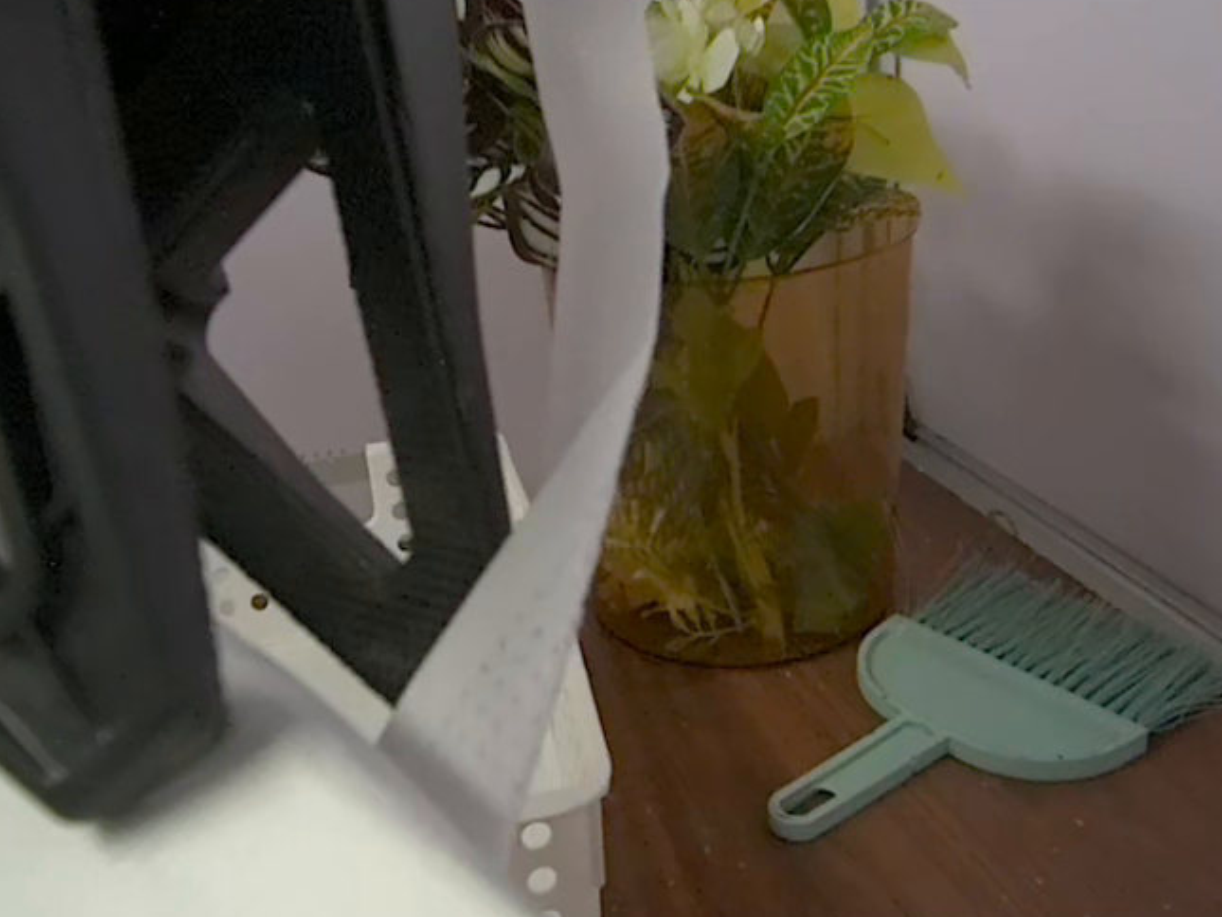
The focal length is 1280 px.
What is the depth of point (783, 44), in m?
0.439
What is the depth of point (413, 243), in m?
0.132
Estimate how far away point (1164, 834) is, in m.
0.456
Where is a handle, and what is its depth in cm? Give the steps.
Pixel: (900, 749)
Endpoints: (773, 829), (931, 729)
Size in pixels = sqrt((931 - 773)**2 + (829 - 729)**2) = 187 px
Physical size ~ 7.7 cm
Depth = focal length * physical size / size in pixels = 1280 * 7.7 / 187 = 52.7 cm
